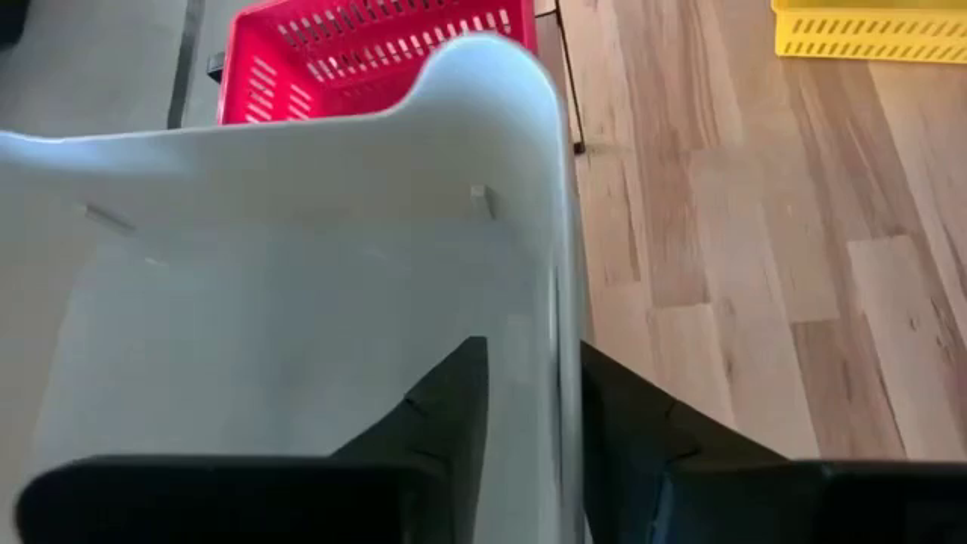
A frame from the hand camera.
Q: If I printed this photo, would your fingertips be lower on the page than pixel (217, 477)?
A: No.
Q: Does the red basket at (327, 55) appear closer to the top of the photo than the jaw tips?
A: Yes.
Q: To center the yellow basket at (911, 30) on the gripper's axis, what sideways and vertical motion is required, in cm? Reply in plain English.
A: 26.4 centimeters right and 9.7 centimeters up in the gripper's own frame.
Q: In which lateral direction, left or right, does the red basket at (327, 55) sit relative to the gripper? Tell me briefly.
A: Hmm, left.
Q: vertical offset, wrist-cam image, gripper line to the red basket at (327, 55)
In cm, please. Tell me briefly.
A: 7.9 centimeters up relative to the gripper axis.
